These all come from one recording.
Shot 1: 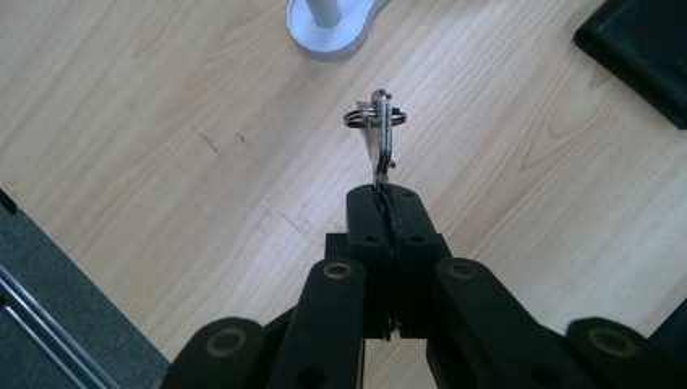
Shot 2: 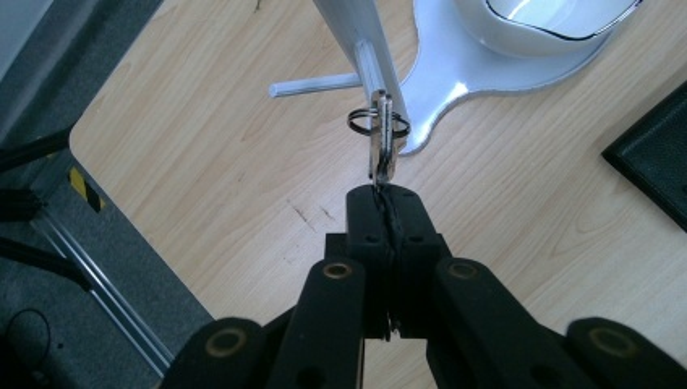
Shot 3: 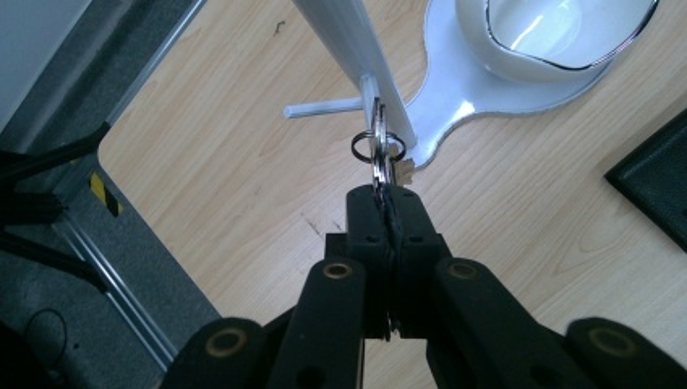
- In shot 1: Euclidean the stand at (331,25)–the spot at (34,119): 0.26 meters
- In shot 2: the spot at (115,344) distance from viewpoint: 1.15 meters
